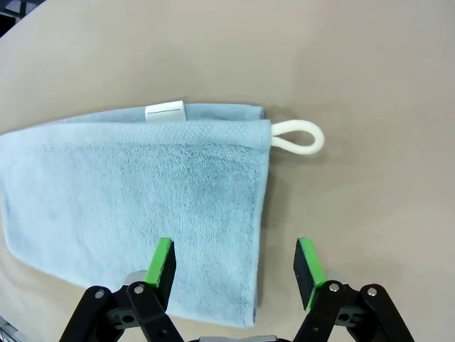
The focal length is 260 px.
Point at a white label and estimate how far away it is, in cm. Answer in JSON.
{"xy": [169, 112], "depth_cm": 17.4}
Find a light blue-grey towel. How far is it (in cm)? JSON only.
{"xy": [98, 184], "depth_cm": 20.7}
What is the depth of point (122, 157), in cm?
19.3
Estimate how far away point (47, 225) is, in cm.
24.7
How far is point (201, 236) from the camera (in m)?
0.193
